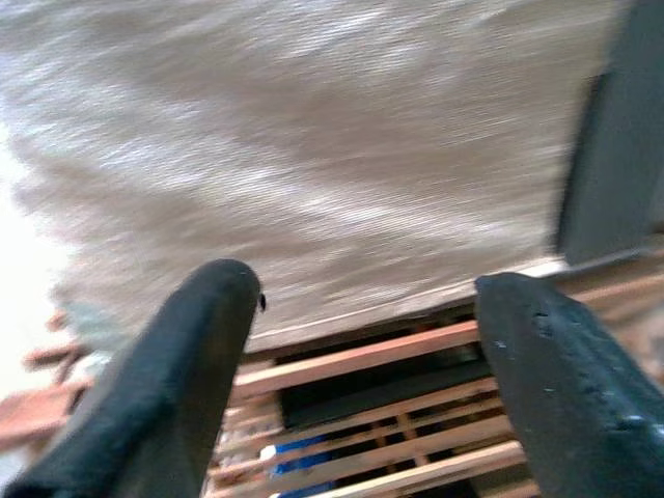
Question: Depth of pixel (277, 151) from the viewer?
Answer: 222 mm.

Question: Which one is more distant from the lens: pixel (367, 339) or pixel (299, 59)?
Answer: Pixel (367, 339).

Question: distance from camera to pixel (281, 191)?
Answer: 233 mm.

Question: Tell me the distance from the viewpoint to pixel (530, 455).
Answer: 77 mm.

